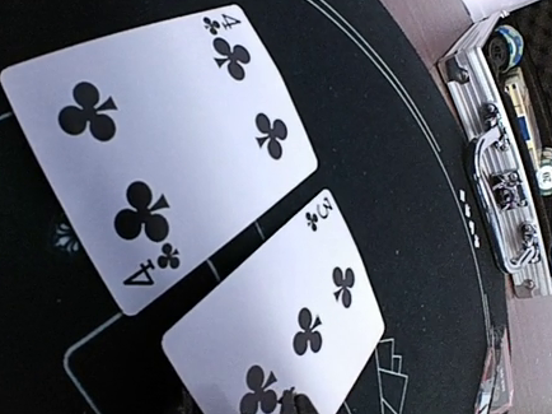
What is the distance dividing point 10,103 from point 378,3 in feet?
0.667

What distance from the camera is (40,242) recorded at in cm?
7.9

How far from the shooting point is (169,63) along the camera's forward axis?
0.360ft

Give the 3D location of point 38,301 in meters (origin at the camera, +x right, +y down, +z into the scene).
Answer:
(-0.047, 0.020, 0.076)

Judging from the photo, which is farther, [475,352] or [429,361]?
[475,352]

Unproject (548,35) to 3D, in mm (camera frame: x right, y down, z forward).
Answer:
(294, -174, 371)

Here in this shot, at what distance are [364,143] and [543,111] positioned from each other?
1.152 feet

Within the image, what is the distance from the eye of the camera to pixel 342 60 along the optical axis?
17.5cm

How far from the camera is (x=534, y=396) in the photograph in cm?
35.9

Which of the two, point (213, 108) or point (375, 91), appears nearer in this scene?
point (213, 108)

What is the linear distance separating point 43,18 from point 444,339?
0.213 m

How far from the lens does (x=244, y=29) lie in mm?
134

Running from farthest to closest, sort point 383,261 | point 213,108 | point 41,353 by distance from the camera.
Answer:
point 383,261 > point 213,108 > point 41,353

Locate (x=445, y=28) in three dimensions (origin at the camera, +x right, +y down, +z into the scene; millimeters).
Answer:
(141, -141, 312)

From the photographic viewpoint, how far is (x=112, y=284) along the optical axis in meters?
0.088

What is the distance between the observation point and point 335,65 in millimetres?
169

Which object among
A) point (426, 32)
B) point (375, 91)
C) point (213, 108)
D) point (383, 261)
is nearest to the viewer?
point (213, 108)

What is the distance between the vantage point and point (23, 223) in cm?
7.7

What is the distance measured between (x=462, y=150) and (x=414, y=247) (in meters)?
0.108

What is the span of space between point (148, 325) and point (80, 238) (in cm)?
2.5

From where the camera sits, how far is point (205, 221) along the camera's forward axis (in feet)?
0.360

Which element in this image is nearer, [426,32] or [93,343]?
[93,343]

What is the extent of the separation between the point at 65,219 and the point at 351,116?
121mm
